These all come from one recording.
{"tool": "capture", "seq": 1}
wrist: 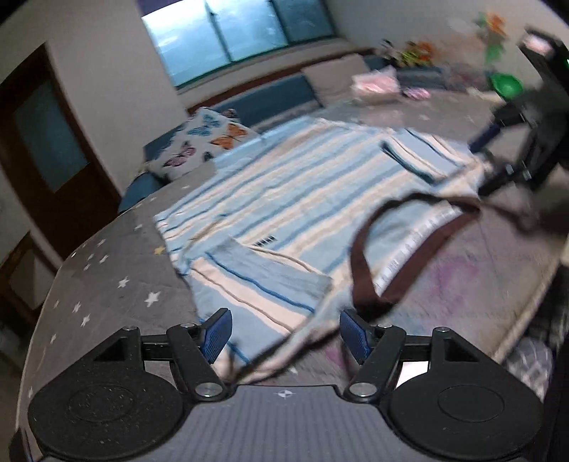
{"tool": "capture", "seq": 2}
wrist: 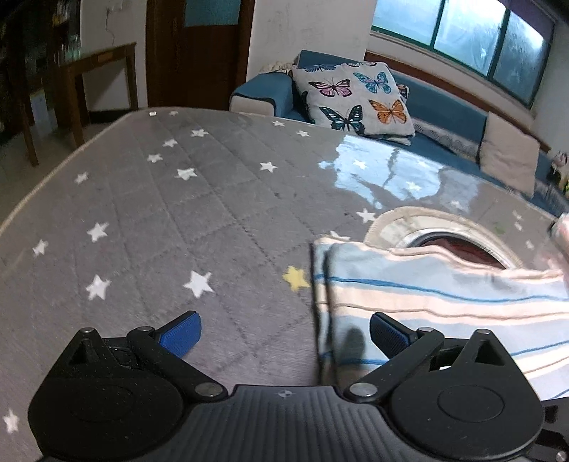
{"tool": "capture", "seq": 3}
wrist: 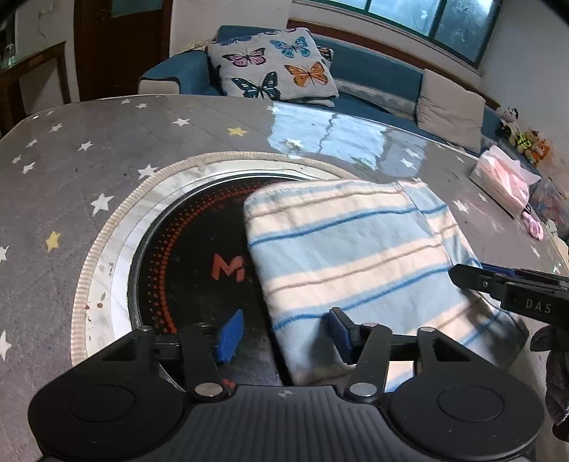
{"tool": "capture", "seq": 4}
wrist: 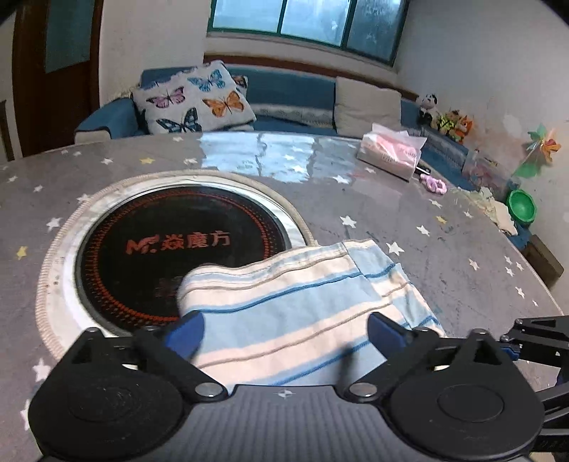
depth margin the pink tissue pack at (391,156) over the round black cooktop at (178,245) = 212 mm
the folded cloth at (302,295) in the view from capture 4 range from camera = 200 mm
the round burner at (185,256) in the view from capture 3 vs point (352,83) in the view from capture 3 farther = point (352,83) in the view from capture 3
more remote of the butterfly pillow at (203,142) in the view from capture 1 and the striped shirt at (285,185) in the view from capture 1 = the butterfly pillow
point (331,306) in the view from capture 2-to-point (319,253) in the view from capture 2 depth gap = 40 mm
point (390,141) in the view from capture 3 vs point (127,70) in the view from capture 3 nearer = point (390,141) in the view from capture 3
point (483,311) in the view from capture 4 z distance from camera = 254 mm
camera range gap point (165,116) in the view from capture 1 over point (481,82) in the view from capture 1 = 520 mm
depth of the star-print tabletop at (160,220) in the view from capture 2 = 235 mm
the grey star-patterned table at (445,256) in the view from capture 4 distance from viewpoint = 320 mm
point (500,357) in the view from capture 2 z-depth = 63 mm
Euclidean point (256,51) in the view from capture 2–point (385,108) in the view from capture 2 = 995 mm
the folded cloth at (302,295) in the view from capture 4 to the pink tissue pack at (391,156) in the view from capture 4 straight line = 398 mm
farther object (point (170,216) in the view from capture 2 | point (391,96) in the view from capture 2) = point (391,96) in the view from capture 2
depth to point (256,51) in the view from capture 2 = 1447 mm
